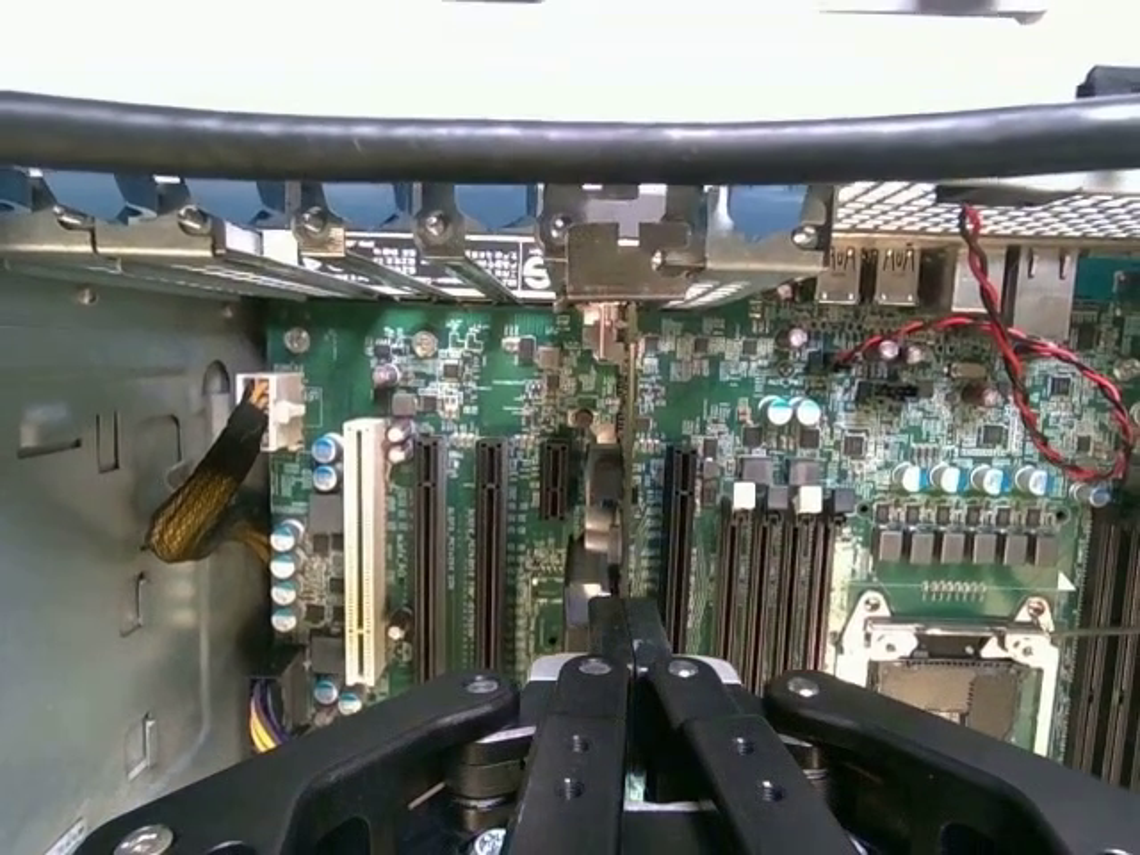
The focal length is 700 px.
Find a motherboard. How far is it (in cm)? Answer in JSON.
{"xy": [861, 521], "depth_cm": 23.2}
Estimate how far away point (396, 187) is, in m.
0.104
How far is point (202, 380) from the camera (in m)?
0.205
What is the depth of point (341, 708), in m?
0.234
